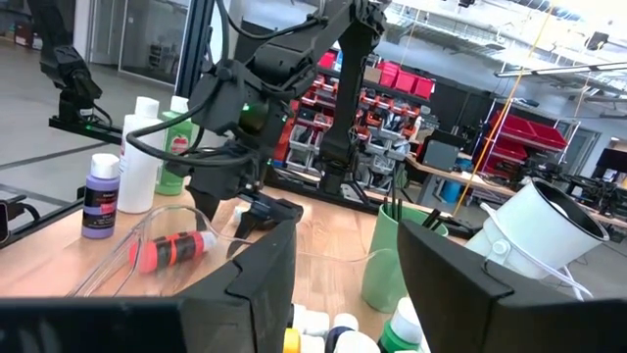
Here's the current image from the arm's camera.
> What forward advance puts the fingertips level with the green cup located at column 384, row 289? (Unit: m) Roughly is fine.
0.22m.
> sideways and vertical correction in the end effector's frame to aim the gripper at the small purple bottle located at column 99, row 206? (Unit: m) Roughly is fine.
Left: 0.26m, then down: 0.10m.
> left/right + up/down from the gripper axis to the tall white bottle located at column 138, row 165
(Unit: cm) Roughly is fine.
Left: 25cm, then down: 8cm.
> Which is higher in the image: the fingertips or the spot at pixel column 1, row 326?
The fingertips.
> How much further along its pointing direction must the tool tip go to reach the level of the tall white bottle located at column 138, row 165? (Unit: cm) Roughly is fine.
31cm.
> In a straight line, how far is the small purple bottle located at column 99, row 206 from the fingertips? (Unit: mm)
365mm.
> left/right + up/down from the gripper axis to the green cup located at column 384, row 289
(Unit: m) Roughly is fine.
Right: 0.07m, then down: 0.21m.
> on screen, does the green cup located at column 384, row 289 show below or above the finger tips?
Below.
